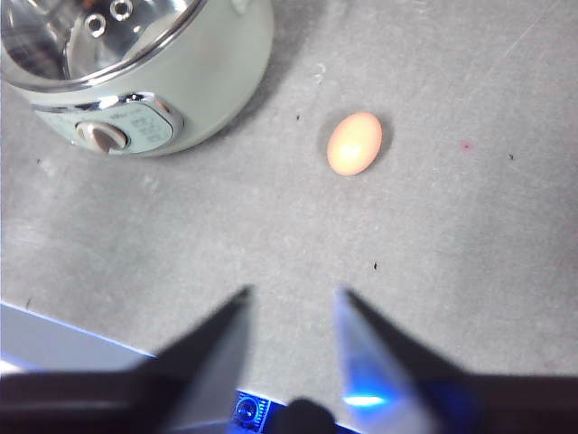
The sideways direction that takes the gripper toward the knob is left.
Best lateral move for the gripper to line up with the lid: left.
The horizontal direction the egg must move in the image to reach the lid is left.
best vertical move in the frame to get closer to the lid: up
